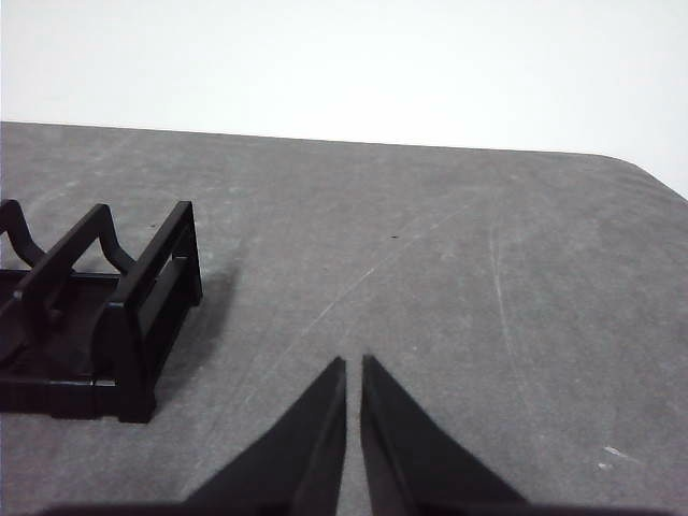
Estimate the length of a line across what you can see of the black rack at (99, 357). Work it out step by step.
True span ≈ 13.1 cm
Opposite edges: (100, 415), (101, 204)
Span in the image = √((101 - 100)² + (415 - 204)²) = 211 px
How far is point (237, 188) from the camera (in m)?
0.54
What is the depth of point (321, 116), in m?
0.69
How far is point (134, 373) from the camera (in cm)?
24.6
